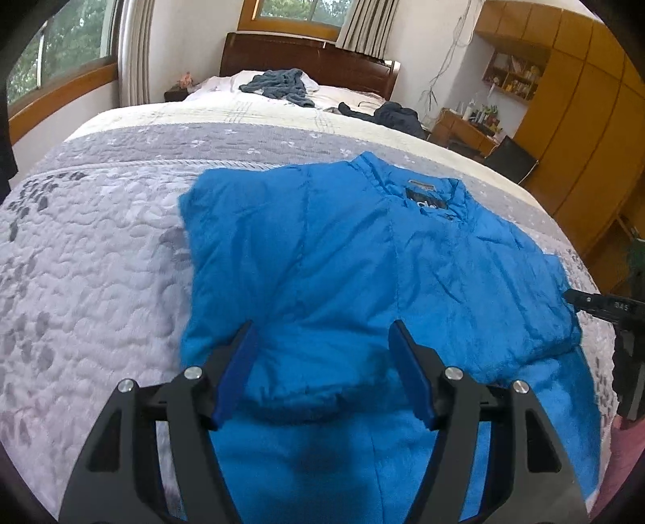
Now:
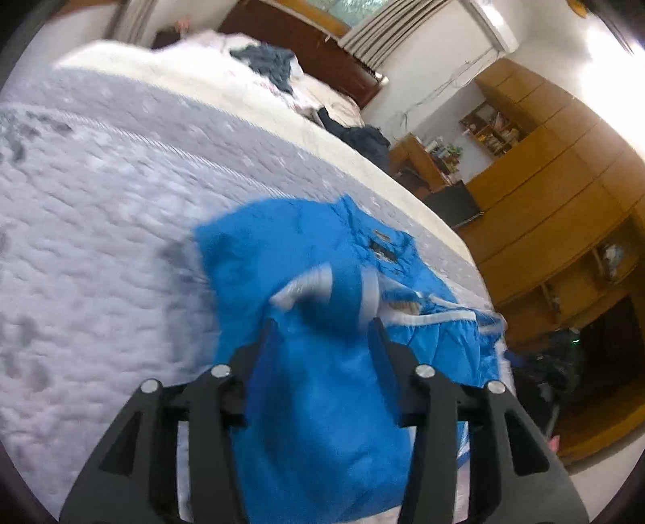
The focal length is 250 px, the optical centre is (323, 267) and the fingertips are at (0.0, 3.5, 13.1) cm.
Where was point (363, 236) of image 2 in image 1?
[395, 186]
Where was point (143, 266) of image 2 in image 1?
[143, 254]
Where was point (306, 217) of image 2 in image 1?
[316, 177]
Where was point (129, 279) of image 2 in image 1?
[130, 267]
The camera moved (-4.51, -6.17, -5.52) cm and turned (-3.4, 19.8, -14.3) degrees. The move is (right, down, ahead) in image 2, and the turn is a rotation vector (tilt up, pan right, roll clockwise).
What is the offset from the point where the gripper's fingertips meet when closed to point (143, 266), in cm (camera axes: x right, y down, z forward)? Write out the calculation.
In image 1: (143, 254)
Lens distortion: too large to triangulate
Depth ≈ 16.1 cm
Right of the camera ≈ -14.4 cm
Down from the camera ≈ 0.0 cm
From the fingertips = (right, down, depth) - fingertips = (-14.4, 0.0, 16.1) - (0.0, 3.5, 13.1) = (-14.4, -3.5, 3.0) cm
Would the fingertips close on that exact spot? no
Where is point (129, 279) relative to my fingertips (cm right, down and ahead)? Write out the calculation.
In image 1: (130, 267)
Lens distortion: too large to triangulate
Depth ≈ 14.9 cm
Right of the camera ≈ -15.0 cm
Down from the camera ≈ 0.9 cm
From the fingertips = (right, down, depth) - fingertips = (-15.0, 0.9, 14.9) - (0.0, 3.5, 13.1) = (-15.0, -2.6, 1.8) cm
Would the fingertips close on that exact spot? no
